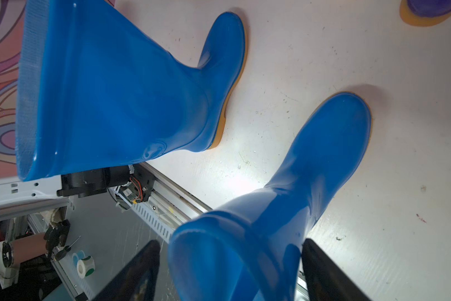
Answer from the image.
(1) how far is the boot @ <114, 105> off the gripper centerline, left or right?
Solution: Left: 11.6cm
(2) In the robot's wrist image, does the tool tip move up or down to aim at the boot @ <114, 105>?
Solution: Up
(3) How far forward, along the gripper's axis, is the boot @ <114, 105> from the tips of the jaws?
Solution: 11.4cm
